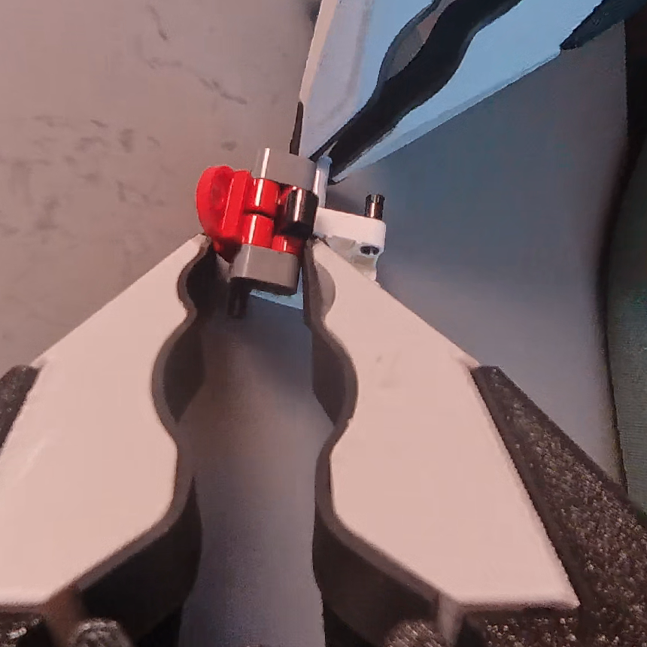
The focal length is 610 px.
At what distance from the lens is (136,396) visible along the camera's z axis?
88 millimetres

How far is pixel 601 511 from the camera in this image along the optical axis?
77 mm

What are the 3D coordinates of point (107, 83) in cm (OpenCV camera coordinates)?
(-5.4, -5.9, 14.4)

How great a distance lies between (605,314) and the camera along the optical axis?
0.784ft

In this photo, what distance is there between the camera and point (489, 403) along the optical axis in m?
0.093

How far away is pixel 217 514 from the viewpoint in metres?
0.144

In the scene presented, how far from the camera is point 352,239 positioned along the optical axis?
156mm

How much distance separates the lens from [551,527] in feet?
0.245

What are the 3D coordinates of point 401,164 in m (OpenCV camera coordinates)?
(0.024, -0.051, 0.194)

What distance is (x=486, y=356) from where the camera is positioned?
7.92 inches

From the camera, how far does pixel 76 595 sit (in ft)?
0.204

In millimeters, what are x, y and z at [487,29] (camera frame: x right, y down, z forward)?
(37, -67, 142)
